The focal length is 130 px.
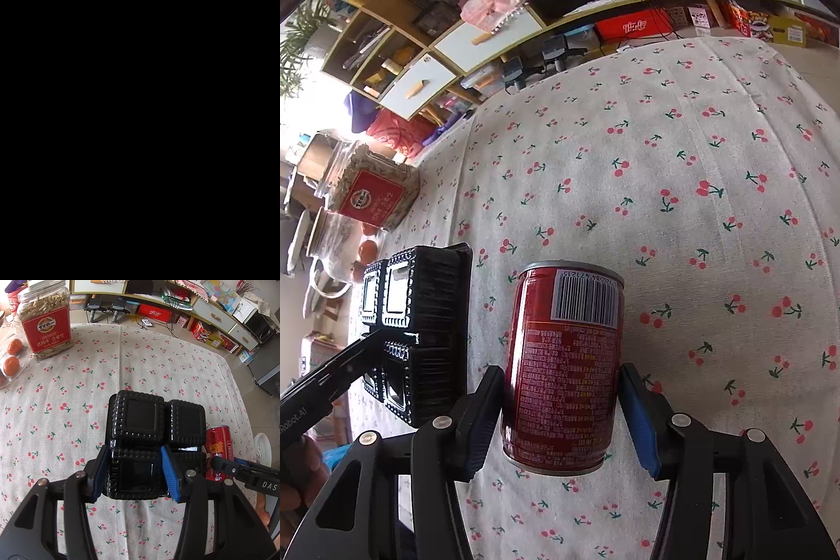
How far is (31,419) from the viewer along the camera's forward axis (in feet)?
0.51

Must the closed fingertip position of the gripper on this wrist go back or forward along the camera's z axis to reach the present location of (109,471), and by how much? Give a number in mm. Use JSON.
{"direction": "back", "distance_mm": 30}

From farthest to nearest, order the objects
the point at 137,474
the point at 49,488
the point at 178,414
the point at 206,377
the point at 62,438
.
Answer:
the point at 206,377 → the point at 62,438 → the point at 178,414 → the point at 137,474 → the point at 49,488

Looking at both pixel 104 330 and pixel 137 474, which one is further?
pixel 104 330

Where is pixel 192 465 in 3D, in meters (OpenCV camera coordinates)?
(0.053, 0.046, 0.122)

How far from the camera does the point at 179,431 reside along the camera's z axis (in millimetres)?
124

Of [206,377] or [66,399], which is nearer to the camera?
[66,399]

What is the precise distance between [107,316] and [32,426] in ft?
3.26

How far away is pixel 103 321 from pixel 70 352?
0.78m

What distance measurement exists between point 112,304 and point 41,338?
3.048 ft

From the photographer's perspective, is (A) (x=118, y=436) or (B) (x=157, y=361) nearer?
(A) (x=118, y=436)

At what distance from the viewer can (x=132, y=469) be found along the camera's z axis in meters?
0.11

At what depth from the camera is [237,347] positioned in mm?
1074

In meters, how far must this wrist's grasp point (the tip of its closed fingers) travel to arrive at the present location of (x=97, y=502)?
0.10

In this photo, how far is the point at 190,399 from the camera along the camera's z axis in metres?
0.26

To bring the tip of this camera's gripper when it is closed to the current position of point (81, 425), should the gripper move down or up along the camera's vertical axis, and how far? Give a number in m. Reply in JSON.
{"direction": "up", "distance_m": 0.021}

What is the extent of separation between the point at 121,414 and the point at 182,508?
0.634 feet

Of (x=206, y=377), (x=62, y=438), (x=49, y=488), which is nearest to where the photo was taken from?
(x=49, y=488)

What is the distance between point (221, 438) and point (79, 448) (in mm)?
204

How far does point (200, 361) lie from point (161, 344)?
12.0cm

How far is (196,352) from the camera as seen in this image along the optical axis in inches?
12.71

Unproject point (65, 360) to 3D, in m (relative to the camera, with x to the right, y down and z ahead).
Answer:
(-0.139, -0.110, 0.202)

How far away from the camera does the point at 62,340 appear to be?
0.18m

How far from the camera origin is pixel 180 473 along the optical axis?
7.8cm

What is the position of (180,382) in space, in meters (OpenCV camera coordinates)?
(0.086, -0.078, 0.263)

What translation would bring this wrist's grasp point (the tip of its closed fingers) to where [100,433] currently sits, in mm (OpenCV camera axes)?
(-51, -11, 51)

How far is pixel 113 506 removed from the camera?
0.507ft
